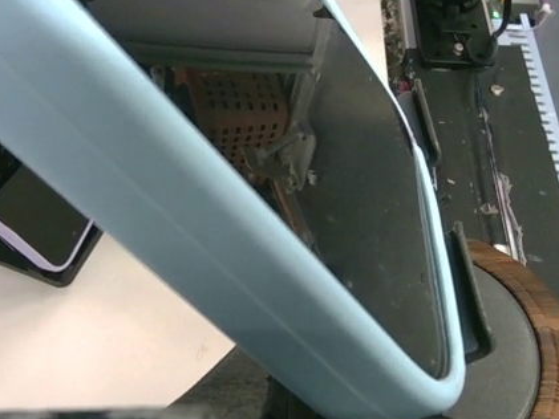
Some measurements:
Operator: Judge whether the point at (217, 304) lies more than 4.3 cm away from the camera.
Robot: Yep
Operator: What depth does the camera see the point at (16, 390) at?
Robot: Around 37.0 cm
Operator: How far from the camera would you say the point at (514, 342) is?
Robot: Around 13.7 cm
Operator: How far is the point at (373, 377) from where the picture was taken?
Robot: Around 6.8 cm
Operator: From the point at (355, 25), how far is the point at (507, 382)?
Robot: Around 48.0 cm
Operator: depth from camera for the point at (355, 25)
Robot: Around 55.7 cm
